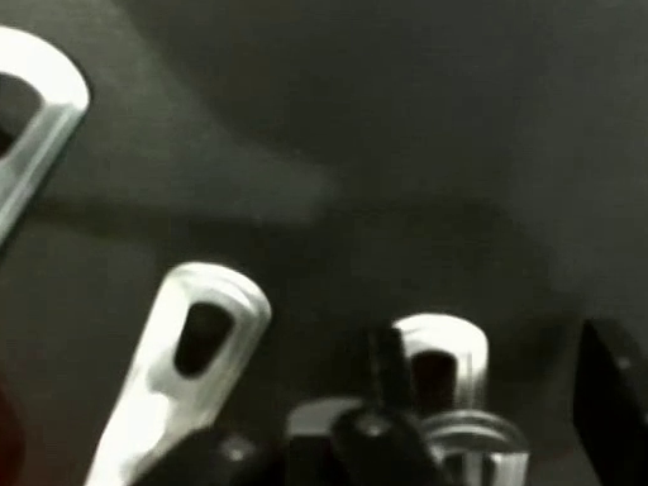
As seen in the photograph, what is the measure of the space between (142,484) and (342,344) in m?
0.073

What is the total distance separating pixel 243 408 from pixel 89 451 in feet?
0.112

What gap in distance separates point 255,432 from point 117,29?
0.085 meters

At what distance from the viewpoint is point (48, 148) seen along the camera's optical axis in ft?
0.490

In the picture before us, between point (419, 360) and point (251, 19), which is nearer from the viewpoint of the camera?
point (251, 19)

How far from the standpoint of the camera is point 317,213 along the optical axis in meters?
0.164

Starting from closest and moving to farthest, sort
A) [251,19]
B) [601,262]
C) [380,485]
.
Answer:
[380,485]
[251,19]
[601,262]

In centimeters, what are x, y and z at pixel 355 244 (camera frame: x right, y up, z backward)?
(0.6, 0.0, -16.7)

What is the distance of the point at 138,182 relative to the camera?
16.1 centimetres

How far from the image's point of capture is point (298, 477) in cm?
12.1

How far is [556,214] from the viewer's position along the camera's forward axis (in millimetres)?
165

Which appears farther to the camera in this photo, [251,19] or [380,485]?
[251,19]

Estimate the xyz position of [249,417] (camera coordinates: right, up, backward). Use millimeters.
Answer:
(-15, -35, -187)

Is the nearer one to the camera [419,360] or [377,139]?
[377,139]

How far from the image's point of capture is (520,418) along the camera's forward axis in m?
0.188

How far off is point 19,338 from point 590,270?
0.108 meters

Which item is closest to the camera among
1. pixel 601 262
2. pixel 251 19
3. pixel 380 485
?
pixel 380 485

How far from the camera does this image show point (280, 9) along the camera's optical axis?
0.147 m

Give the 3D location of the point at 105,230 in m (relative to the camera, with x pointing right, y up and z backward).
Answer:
(-0.039, 0.002, -0.165)

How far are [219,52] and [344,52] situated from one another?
20mm

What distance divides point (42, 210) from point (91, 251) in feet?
0.036

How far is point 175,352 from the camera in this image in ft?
0.578

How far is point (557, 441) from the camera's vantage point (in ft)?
0.628
